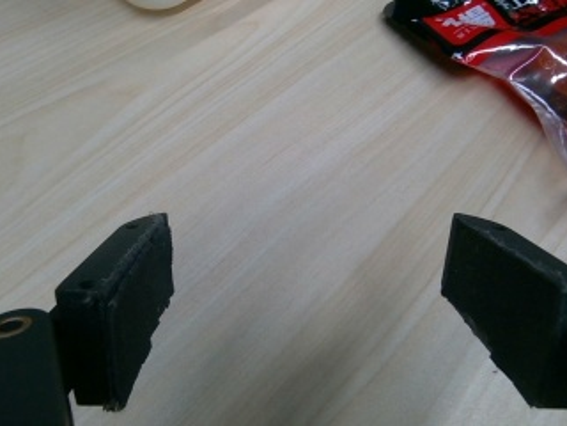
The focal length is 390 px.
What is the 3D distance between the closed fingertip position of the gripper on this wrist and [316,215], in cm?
4.3

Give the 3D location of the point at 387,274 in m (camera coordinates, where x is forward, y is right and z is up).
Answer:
(0.145, 0.039, -0.023)

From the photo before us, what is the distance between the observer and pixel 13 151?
166 mm

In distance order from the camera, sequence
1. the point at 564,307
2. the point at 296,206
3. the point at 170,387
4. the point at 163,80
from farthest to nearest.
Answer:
the point at 163,80 → the point at 296,206 → the point at 170,387 → the point at 564,307

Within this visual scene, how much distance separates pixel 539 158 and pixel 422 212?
6.5cm

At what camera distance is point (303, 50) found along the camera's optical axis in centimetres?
20.5

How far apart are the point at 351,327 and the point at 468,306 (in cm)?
5.1

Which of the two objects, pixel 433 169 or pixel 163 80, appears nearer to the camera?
pixel 433 169

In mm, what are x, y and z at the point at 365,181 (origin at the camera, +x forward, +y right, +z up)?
(165, 35, 13)

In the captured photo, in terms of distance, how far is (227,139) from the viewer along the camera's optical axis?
17.4 centimetres

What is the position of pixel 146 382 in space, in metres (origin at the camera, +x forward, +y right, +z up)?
(0.123, -0.045, -0.055)

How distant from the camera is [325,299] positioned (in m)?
0.14

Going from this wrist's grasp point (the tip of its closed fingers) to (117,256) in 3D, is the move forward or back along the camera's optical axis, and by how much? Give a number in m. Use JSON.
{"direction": "back", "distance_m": 0.039}

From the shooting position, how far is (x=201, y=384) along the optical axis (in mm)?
124

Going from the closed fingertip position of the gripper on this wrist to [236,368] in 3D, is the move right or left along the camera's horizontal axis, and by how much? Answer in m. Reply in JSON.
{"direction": "left", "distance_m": 0.023}

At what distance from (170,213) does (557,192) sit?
0.16m

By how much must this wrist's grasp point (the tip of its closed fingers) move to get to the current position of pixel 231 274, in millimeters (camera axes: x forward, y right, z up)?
(29, -26, -15)

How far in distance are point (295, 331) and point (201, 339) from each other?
0.03 meters

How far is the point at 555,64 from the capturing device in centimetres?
17.5

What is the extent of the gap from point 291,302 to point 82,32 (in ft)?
0.61

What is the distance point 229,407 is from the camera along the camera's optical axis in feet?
0.40

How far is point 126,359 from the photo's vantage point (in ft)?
0.23

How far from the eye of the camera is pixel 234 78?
0.632 ft

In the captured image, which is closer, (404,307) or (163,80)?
(404,307)

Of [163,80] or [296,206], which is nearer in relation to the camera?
[296,206]

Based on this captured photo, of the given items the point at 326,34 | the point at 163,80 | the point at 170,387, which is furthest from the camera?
the point at 326,34
